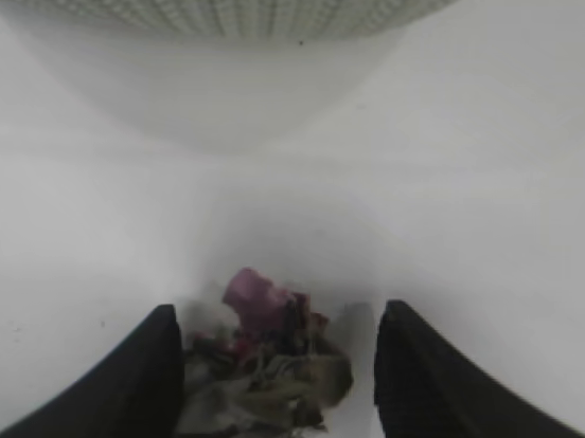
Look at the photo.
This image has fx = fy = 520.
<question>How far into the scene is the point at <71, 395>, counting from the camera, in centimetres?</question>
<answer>Depth: 8 centimetres.</answer>
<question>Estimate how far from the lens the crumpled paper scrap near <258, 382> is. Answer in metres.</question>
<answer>The camera is 0.11 metres from the crumpled paper scrap near <258, 382>.</answer>
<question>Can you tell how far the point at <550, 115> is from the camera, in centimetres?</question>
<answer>Its depth is about 13 centimetres.</answer>
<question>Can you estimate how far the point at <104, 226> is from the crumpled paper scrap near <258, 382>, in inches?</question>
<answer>It comes to 2 inches.</answer>
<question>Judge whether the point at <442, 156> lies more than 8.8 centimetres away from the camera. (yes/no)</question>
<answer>yes</answer>
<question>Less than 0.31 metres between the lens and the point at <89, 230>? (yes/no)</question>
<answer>yes</answer>
